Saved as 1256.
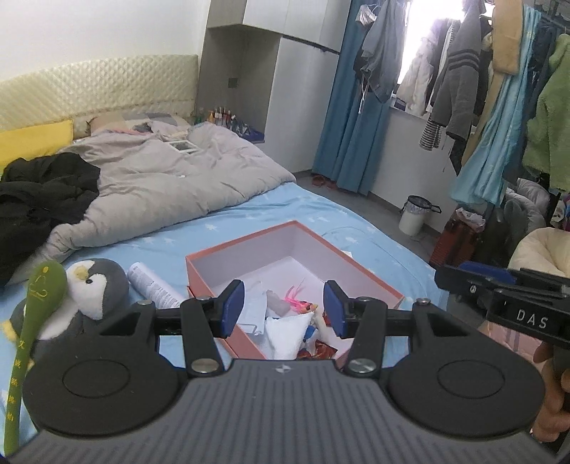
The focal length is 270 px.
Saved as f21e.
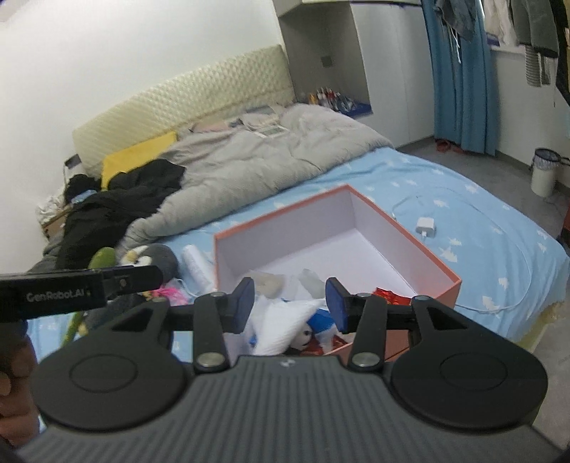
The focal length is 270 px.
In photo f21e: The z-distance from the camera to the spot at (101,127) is 1572 mm.
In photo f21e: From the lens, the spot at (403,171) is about 770 mm away.
